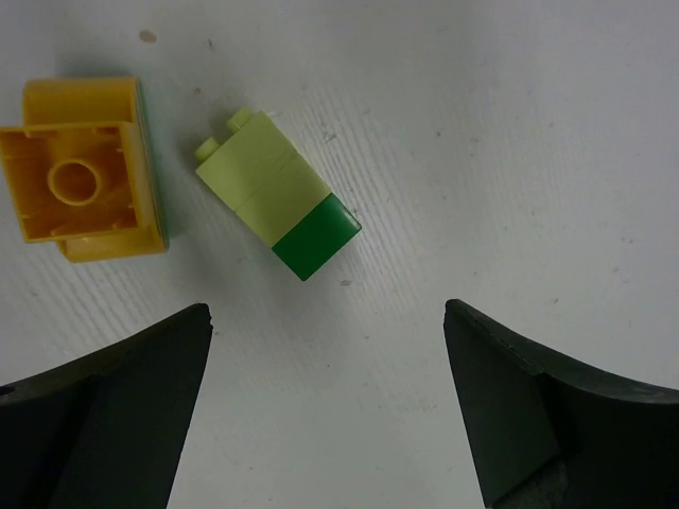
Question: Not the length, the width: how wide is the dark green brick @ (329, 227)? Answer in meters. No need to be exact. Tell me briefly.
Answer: Measured across, the dark green brick @ (329, 227) comes to 0.02 m.

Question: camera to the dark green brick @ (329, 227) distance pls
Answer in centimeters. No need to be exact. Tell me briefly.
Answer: The dark green brick @ (329, 227) has a depth from the camera of 16 cm.

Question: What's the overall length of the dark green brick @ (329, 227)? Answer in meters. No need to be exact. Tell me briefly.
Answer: The longest measurement of the dark green brick @ (329, 227) is around 0.03 m.

